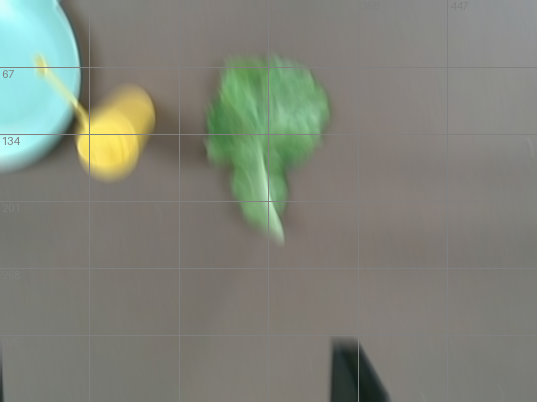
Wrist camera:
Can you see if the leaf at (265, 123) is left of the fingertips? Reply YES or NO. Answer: NO
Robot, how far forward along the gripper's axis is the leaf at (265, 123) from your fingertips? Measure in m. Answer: 0.390 m
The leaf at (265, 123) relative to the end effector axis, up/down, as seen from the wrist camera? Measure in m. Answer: up 0.043 m
